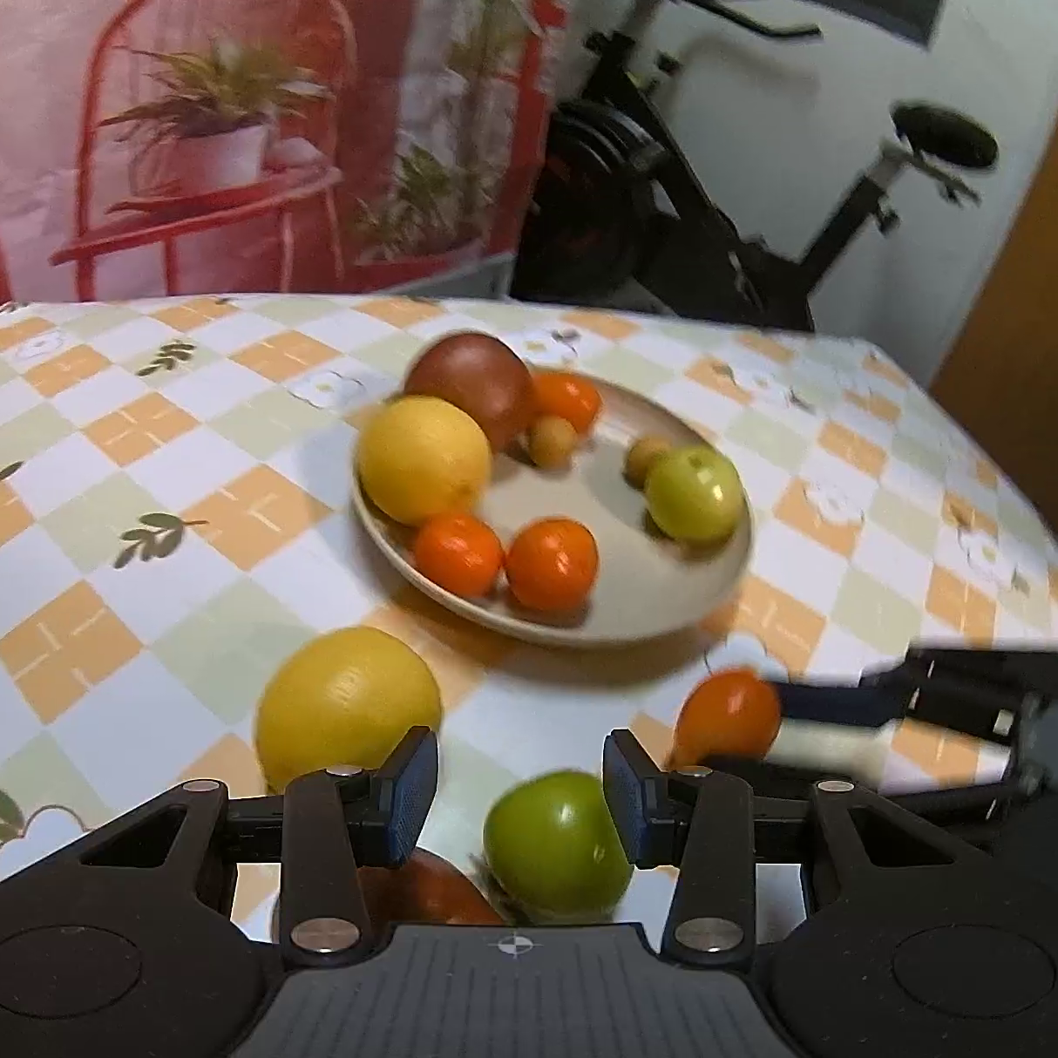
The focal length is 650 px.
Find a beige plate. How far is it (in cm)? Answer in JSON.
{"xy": [653, 587], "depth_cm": 29.5}
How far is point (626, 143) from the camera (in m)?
1.070
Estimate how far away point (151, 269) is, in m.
0.674
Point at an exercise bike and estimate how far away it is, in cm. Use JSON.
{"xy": [595, 226], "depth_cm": 122.9}
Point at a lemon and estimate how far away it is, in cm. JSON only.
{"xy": [421, 454], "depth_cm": 26.0}
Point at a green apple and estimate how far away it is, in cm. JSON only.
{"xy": [696, 501], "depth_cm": 29.5}
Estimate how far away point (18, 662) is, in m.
0.212
